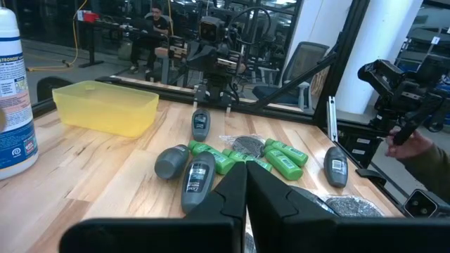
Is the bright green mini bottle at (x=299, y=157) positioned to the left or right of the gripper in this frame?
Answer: right
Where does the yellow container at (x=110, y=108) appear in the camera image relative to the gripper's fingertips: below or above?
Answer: above
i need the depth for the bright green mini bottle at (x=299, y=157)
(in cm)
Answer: 48.4
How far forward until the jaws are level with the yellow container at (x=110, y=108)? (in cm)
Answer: 33.6
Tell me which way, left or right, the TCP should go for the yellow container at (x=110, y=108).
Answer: left
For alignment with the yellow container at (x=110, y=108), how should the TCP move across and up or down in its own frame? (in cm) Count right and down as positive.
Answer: (-24.0, 5.9)
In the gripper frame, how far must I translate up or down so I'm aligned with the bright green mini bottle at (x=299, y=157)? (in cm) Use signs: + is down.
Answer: 16.7
